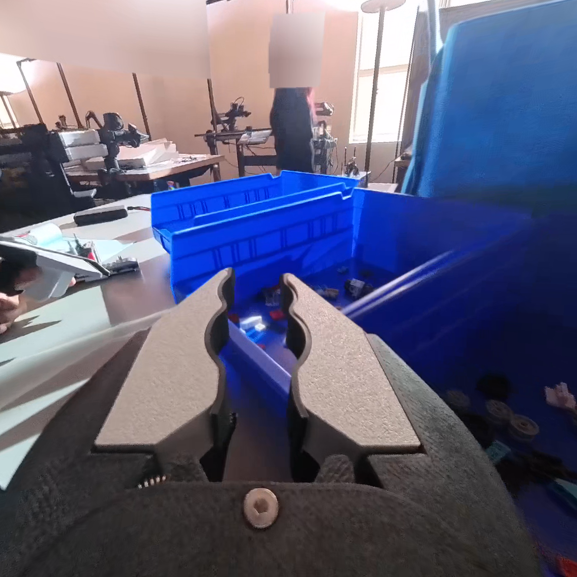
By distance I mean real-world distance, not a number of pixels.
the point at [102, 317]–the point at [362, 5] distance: 3885 mm
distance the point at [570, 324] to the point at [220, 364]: 353 mm
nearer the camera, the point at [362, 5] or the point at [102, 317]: the point at [102, 317]
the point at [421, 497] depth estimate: 57 mm
